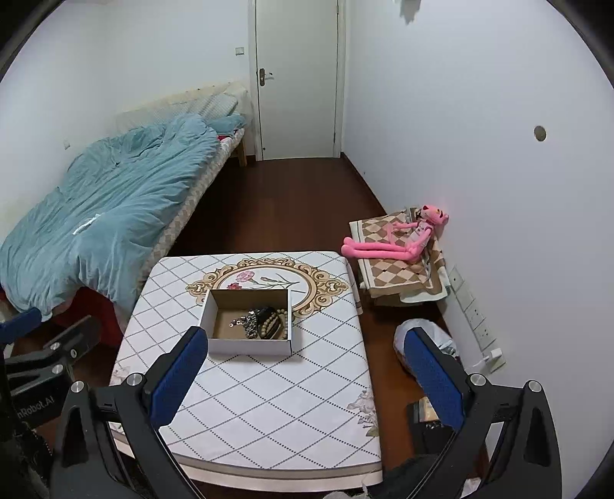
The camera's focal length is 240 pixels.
What depth would a depth sensor at the camera report for the spot at (318,75)? 177.5cm
Could you estimate how far the small open cardboard box near (247,345) is from the camera? 40.5cm
Check if the spot at (478,312) is closer to camera than the white patterned table near (268,391). no
Depth check: which is nearer the camera, the spot at (117,318) or the spot at (171,344)? the spot at (171,344)
If I'm looking through this camera, how far away is the spot at (269,230)? 148.6cm
Estimate the distance between the camera and the spot at (477,236). 65.4cm
